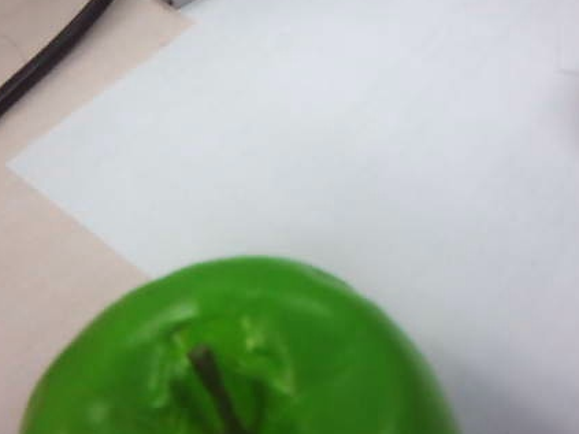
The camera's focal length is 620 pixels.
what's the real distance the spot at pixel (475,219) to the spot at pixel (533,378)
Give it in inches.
approx. 2.0 inches
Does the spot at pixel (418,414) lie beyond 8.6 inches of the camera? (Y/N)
N
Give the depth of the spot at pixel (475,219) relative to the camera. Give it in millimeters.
approx. 197 millimeters
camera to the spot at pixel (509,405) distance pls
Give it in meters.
approx. 0.164 meters
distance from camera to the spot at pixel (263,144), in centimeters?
approx. 21.6 centimeters
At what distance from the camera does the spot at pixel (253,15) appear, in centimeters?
approx. 25.5 centimeters
